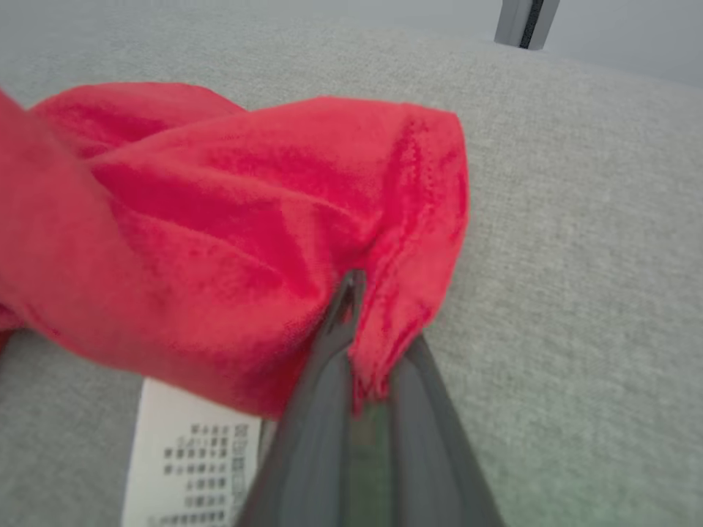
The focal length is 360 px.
From the lens, the spot at (x=6, y=386) is about 0.092 metres away.
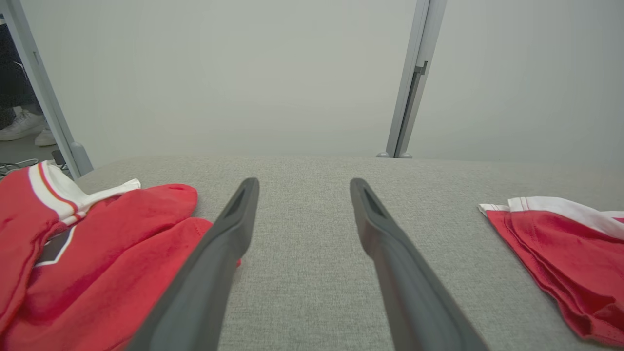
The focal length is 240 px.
From the lens, the spot at (x=66, y=306) is about 0.150 metres away.
